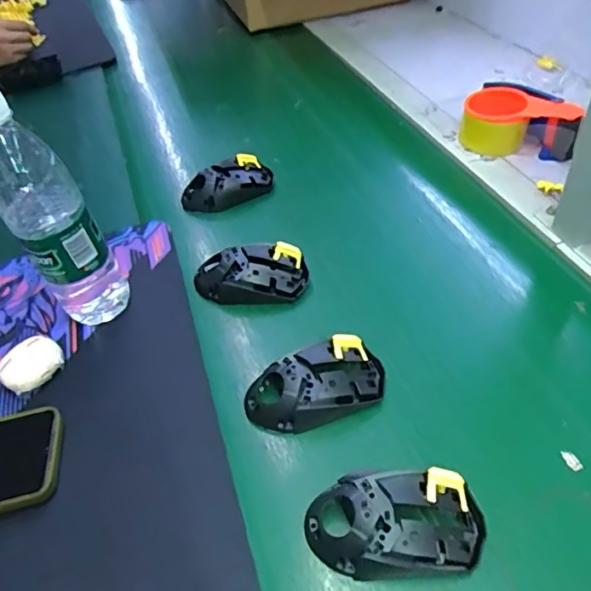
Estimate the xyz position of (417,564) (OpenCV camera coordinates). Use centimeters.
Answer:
(7.9, 17.3, 35.0)

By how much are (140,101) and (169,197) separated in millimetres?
285

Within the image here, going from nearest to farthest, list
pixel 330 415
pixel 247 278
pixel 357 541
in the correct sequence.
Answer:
pixel 357 541, pixel 330 415, pixel 247 278

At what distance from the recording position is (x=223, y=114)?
888mm

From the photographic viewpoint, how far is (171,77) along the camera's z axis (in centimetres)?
102.2

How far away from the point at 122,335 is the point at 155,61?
682 millimetres

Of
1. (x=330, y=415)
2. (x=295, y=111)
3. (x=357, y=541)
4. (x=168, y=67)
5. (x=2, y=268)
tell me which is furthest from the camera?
(x=168, y=67)

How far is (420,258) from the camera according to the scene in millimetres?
658

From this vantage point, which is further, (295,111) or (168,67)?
(168,67)

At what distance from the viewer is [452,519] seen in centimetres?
36.4

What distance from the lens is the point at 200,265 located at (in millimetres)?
568

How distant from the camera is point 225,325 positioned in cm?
52.6

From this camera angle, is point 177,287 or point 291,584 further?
point 177,287

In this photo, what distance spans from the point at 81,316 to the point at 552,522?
43.9cm

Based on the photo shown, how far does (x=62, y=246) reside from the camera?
441 millimetres

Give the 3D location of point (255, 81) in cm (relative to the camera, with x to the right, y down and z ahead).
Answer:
(-7.3, -38.4, 94.5)

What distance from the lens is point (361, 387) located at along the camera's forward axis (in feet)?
1.448

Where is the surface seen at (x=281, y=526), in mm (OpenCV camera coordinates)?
(-10, 165, 387)

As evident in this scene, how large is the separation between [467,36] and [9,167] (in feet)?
2.733

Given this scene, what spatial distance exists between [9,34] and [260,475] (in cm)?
99.1

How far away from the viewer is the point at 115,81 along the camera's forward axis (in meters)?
0.995

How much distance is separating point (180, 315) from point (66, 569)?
239 millimetres

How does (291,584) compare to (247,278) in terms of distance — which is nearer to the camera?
(291,584)
